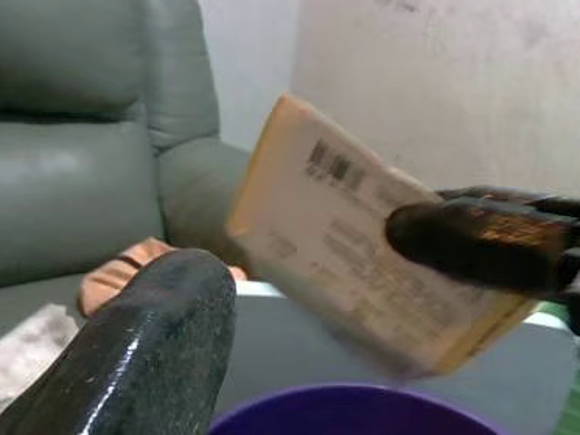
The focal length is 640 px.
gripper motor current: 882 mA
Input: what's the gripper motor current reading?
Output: 882 mA
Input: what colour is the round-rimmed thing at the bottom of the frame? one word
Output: Purple
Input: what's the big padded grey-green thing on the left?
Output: It's an upholstered sofa or armchair.
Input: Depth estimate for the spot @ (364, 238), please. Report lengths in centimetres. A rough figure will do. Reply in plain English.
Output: The estimated depth of the spot @ (364, 238) from the camera is 23 cm.
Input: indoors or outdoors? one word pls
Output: Indoors
